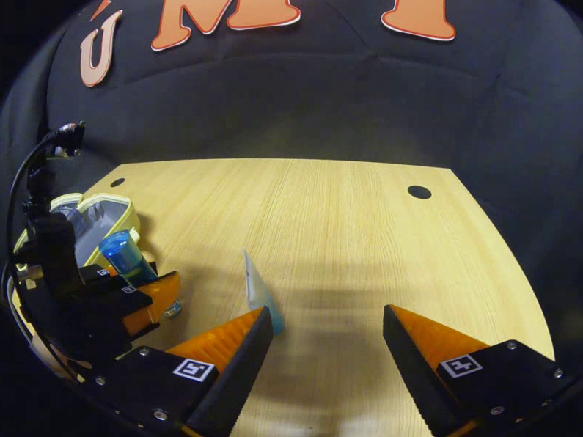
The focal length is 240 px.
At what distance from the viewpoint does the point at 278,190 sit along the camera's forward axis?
47.9 centimetres

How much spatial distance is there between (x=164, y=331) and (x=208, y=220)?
0.240 metres

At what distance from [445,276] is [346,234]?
0.172 metres

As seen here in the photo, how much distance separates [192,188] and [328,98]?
0.381 meters

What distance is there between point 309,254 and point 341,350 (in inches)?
6.47

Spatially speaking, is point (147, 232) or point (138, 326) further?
point (147, 232)

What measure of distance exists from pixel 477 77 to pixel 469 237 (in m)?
0.406

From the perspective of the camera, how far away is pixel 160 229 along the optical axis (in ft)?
1.338

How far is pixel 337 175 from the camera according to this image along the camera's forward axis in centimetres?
51.1

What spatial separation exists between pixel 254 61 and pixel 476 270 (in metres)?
0.601

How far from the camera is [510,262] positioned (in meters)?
0.266

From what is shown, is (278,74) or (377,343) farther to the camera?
(278,74)

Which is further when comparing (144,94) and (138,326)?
(144,94)

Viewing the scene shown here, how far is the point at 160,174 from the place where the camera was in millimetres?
601

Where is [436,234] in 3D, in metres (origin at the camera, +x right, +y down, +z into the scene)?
(0.243, 0.034, 0.343)

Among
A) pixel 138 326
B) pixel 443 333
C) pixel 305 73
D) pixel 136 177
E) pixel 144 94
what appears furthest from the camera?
pixel 136 177

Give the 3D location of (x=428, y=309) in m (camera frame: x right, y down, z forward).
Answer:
(0.169, 0.134, 0.241)

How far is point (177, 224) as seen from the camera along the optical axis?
41.7 cm

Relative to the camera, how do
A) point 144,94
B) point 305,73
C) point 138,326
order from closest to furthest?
point 138,326, point 305,73, point 144,94

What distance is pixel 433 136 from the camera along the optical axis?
454 millimetres

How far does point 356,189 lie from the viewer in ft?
1.518

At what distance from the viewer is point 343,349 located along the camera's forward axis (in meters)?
0.219

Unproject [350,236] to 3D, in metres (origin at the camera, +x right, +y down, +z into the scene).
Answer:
(0.091, 0.033, 0.360)
